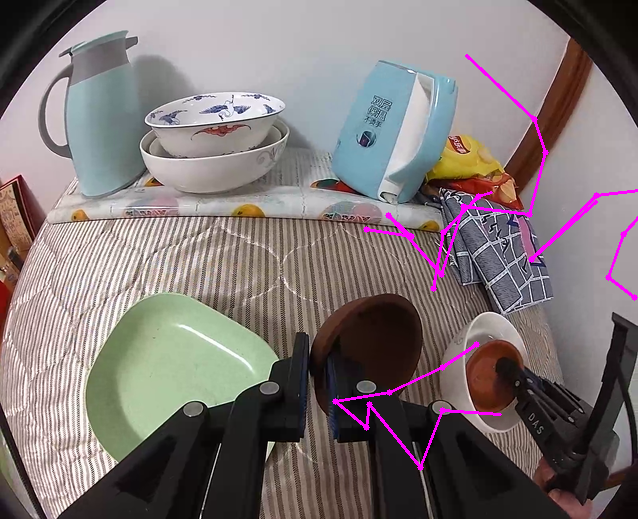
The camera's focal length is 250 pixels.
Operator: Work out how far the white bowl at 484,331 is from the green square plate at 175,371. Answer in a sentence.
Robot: The distance from the white bowl at 484,331 to the green square plate at 175,371 is 28.7cm.
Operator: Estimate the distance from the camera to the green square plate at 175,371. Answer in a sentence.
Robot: From where the picture was taken, the green square plate at 175,371 is about 15.7cm away.
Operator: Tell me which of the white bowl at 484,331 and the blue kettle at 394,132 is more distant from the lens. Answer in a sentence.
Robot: Given the white bowl at 484,331 and the blue kettle at 394,132, the farther one from the lens is the blue kettle.
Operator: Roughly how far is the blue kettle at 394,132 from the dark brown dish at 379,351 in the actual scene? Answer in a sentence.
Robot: The 3D distance between the blue kettle at 394,132 and the dark brown dish at 379,351 comes to 25.5cm.
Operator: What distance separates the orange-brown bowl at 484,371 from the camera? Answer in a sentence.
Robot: The camera is separated from the orange-brown bowl at 484,371 by 17.9cm.
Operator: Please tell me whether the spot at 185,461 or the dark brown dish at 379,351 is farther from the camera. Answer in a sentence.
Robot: Out of the spot at 185,461 and the dark brown dish at 379,351, the one further from the camera is the dark brown dish at 379,351.
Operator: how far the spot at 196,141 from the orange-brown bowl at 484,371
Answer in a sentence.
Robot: distance from the spot at 196,141 to the orange-brown bowl at 484,371 is roughly 35.9cm
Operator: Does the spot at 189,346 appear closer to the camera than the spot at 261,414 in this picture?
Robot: no
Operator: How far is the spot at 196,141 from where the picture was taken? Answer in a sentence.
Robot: Along the camera's viewing axis, the spot at 196,141 is 19.8cm out.
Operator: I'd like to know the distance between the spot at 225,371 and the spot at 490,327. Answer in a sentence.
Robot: The straight-line distance between the spot at 225,371 and the spot at 490,327 is 25.4cm.
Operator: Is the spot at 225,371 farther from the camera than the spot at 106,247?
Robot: no
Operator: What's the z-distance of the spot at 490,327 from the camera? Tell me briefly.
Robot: The depth of the spot at 490,327 is 20.5cm.
